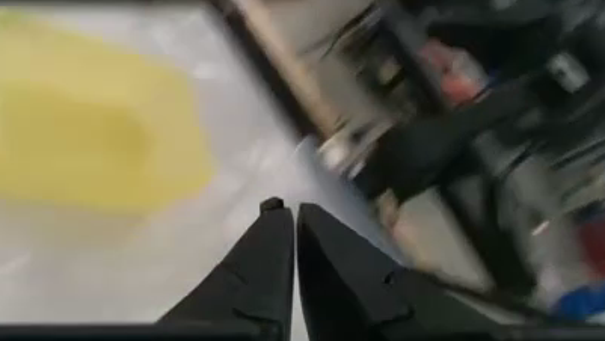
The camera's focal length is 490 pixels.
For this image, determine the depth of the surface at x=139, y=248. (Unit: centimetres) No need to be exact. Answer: That's 40 centimetres.
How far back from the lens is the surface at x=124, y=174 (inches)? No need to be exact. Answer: Roughly 16 inches from the viewpoint.
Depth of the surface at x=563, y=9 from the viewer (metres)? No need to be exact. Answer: 0.35 metres, roughly.
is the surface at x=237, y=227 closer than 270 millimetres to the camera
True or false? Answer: false
